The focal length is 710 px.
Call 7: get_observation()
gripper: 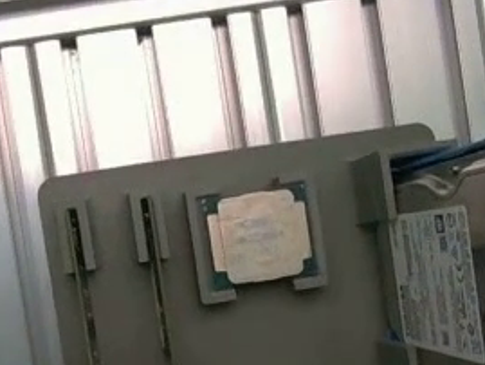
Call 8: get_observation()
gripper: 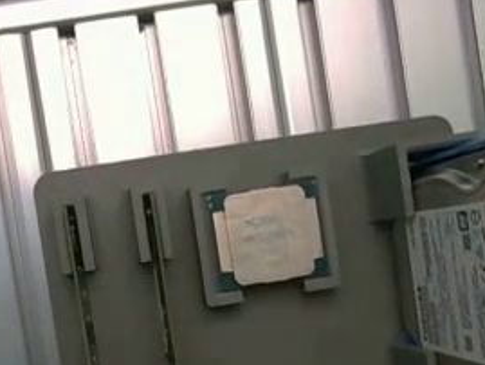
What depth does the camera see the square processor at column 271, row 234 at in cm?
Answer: 33.8
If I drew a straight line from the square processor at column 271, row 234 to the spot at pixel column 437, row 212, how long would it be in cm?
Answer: 7.3
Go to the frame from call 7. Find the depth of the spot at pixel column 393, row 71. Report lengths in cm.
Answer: 40.2
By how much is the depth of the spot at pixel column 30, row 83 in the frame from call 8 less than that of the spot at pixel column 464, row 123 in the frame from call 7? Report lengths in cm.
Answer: 6.1
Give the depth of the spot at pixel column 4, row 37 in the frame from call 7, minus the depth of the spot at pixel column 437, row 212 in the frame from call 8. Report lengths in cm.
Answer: 5.6
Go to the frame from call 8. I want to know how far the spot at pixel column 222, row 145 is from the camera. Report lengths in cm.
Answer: 35.9
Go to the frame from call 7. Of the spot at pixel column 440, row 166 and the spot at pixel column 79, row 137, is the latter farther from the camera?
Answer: Yes.
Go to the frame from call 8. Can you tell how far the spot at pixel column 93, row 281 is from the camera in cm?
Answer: 33.2
